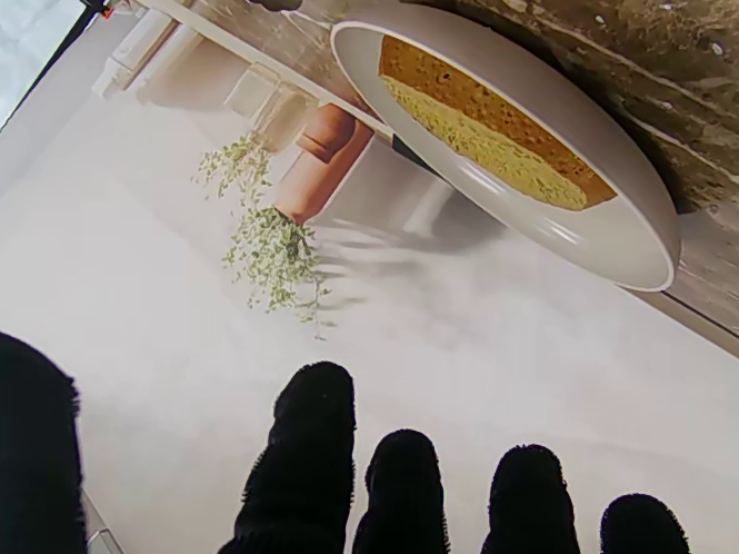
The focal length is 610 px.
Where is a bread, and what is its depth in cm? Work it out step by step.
Position in the image: (449, 102)
Opposite edges: (380, 56), (593, 204)
Apparent span = sqrt((593 - 380)**2 + (204 - 56)**2) = 259 px
Real span ~ 15.1 cm
Distance = focal length * real span / apparent span = 610 * 15.1 / 259 = 35.6 cm
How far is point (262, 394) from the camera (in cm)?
79.1
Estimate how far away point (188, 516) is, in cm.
79.7
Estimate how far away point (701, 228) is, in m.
0.36
